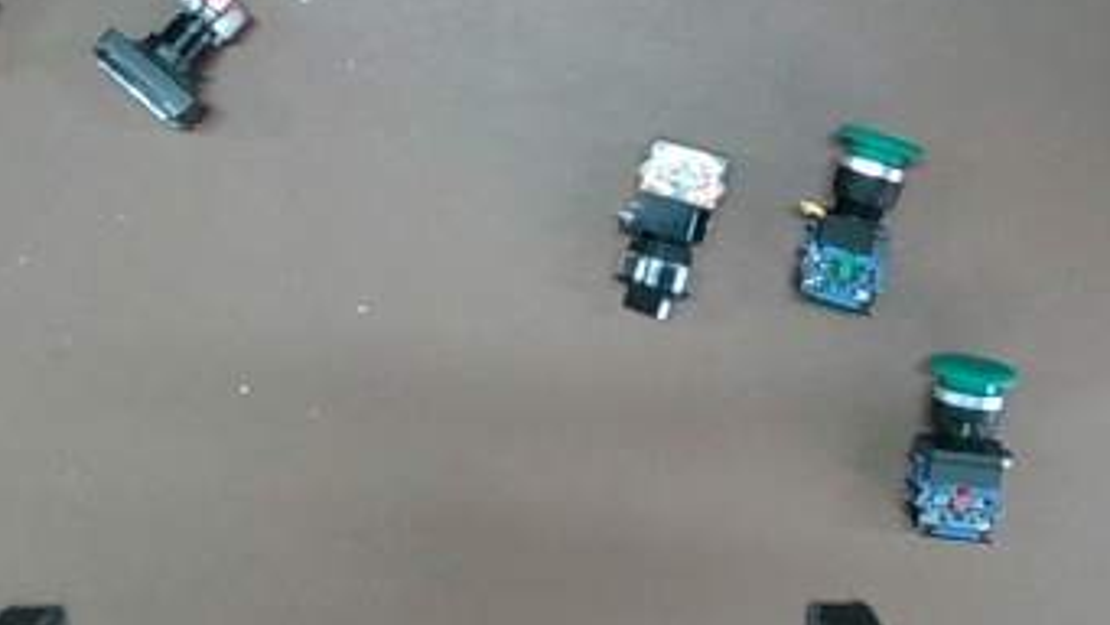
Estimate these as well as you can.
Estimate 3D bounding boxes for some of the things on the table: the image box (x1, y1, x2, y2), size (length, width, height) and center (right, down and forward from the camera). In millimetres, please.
1. toy car: [908, 355, 1019, 544], [78, 37, 31], [176, 57, 563] mm
2. toy car: [794, 124, 921, 312], [76, 37, 25], [129, -41, 554] mm
3. light green object: [928, 352, 1019, 397], [32, 15, 31], [180, 25, 558] mm

